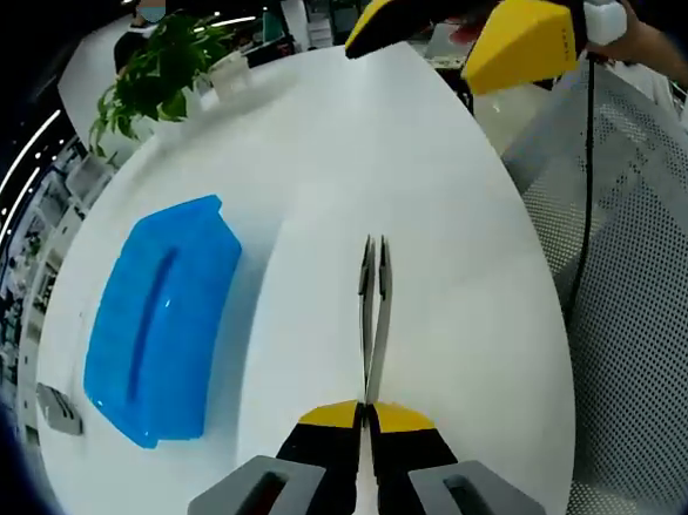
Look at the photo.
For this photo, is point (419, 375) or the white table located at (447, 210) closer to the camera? point (419, 375)
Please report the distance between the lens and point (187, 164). about 34.9 centimetres
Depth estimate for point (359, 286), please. about 15.5 centimetres
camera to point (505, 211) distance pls about 17.3 centimetres
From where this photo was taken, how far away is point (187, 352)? about 12.2 centimetres
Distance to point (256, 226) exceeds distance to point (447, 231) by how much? about 3.9 centimetres
